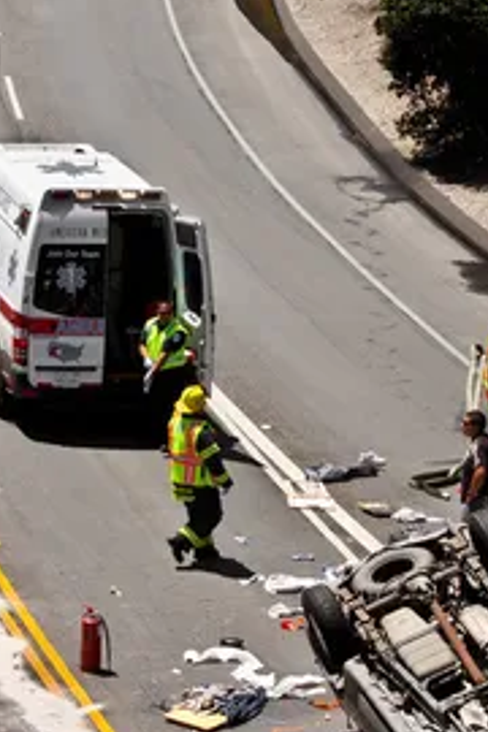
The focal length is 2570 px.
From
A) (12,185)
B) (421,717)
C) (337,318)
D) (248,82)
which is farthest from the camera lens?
(248,82)

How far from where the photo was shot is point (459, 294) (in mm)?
33012

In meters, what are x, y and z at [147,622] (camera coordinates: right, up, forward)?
(-0.80, -2.13, 21.38)

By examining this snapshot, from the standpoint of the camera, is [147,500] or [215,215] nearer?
[147,500]

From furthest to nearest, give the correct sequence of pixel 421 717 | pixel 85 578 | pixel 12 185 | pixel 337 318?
pixel 337 318 > pixel 12 185 > pixel 85 578 > pixel 421 717

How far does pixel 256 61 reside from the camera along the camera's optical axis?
148ft

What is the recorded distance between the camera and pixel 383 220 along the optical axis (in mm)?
36404

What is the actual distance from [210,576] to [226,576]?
0.47ft

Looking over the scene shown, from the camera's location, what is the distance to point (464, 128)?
38.7m

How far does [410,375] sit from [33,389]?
518 centimetres

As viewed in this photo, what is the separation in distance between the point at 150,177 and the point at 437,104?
5.09 metres

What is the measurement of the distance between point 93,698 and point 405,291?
46.6 ft

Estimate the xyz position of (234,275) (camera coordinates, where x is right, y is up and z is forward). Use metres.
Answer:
(-0.12, 1.18, 33.24)

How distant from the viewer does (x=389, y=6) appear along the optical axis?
38.4 m

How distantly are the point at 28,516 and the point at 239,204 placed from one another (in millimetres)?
13171

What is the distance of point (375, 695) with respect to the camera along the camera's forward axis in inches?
683

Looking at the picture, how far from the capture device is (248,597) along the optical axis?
2203 cm

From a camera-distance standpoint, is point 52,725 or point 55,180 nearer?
point 52,725

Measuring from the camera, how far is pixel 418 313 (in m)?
32.0

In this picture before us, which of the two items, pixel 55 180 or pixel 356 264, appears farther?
pixel 356 264

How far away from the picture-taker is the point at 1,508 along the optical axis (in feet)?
80.2

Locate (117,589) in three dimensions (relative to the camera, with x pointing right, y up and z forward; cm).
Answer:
(-109, -193, 2224)

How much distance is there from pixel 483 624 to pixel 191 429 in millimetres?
4982
